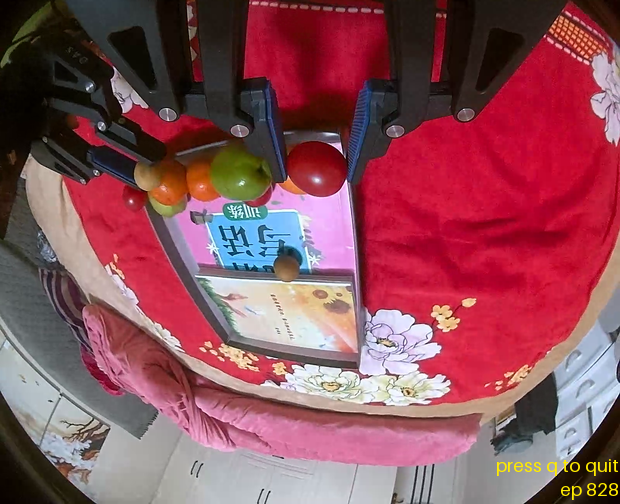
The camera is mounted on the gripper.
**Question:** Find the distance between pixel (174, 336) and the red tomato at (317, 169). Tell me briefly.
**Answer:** It's about 53.0 centimeters.

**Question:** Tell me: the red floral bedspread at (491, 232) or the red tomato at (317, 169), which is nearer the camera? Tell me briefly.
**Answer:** Pretty sure it's the red tomato.

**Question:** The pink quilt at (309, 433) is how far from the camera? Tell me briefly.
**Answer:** I'd estimate 51.1 centimeters.

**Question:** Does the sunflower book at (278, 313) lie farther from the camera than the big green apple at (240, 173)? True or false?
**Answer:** true

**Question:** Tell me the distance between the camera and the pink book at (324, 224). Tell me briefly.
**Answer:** About 21.1 centimeters from the camera.

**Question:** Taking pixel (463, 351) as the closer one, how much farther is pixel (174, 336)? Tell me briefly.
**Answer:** Roughly 19.2 centimeters farther from the camera.

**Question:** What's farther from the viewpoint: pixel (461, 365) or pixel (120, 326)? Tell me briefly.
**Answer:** Pixel (120, 326).

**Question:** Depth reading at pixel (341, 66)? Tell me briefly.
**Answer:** Close to 13.5 centimeters.

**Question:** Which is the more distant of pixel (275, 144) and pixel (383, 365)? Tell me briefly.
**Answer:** Pixel (383, 365) sits farther back.

